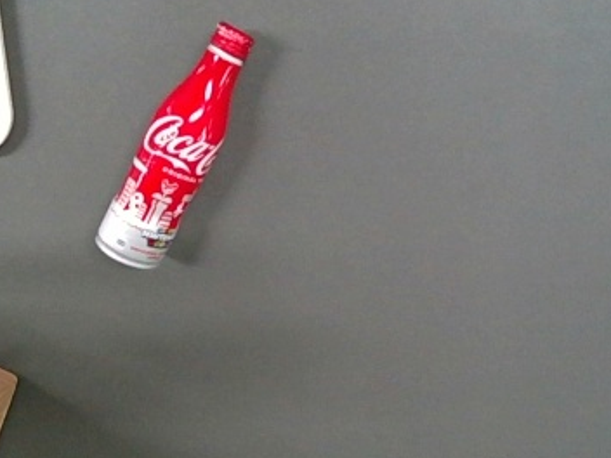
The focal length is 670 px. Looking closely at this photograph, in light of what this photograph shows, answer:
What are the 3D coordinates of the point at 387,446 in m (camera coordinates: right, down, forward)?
(0.071, 0.186, 0.565)

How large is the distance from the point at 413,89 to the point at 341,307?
0.591 ft

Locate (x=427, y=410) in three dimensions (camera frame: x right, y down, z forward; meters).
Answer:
(0.103, 0.152, 0.555)

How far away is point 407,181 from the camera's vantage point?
1.683 ft

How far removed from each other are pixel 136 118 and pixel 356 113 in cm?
16.8

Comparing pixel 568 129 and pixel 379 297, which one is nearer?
pixel 568 129

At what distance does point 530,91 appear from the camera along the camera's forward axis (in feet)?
1.61

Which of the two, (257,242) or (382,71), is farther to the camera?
(257,242)

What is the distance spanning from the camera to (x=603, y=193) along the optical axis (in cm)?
50.5

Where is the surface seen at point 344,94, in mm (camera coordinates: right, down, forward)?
(29, -100, 501)

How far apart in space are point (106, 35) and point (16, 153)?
11.8 cm

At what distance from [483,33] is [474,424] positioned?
31.5 centimetres

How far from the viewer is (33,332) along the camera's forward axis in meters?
0.56

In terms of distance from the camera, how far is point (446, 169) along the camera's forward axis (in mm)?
509

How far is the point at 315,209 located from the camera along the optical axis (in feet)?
1.71

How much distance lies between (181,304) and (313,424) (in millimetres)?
151

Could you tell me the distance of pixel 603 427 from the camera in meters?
0.55

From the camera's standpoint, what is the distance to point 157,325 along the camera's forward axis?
552 millimetres

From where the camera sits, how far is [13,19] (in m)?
0.51

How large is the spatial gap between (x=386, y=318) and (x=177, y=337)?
6.77 inches

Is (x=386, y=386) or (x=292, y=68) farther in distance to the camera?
(x=386, y=386)
